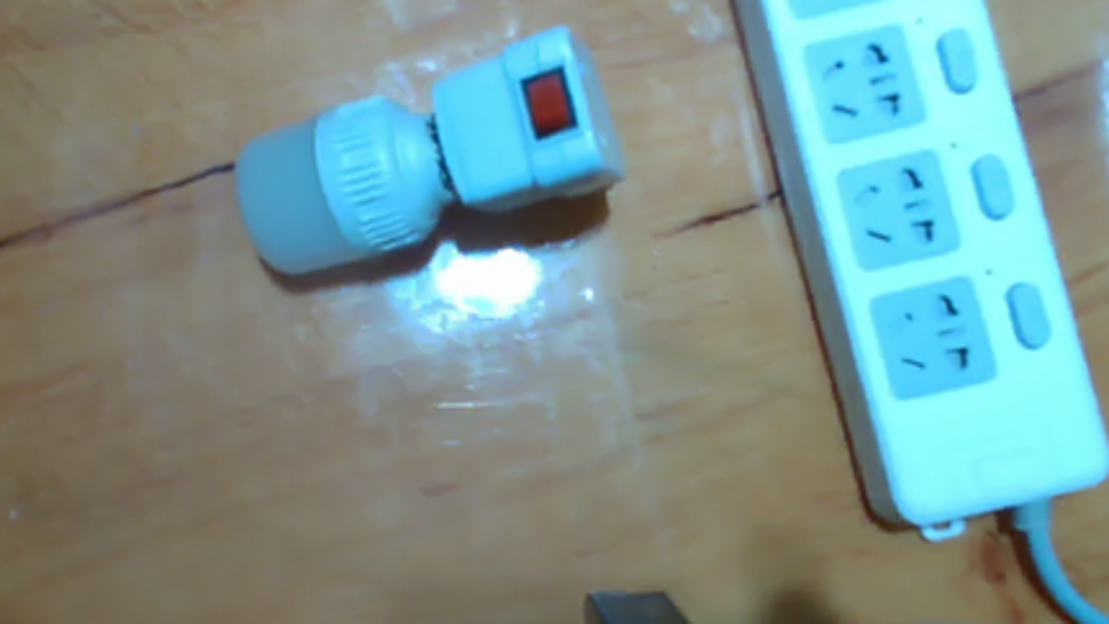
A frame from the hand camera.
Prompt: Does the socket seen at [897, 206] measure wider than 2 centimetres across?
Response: Yes.

